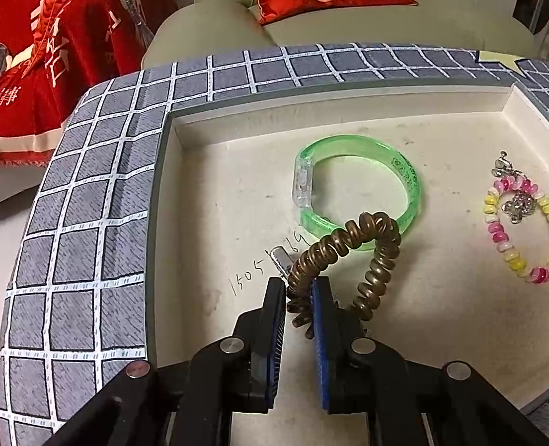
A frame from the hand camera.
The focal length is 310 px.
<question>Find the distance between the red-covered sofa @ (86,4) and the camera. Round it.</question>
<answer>46 cm</answer>
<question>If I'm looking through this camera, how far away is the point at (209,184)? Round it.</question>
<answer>19 cm</answer>
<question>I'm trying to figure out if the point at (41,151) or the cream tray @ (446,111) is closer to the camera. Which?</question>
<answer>the cream tray @ (446,111)</answer>
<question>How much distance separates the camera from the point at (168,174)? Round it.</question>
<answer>17 cm</answer>
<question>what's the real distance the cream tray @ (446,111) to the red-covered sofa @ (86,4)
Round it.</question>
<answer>74 cm</answer>
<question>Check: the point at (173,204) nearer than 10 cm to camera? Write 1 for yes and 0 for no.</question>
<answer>0</answer>
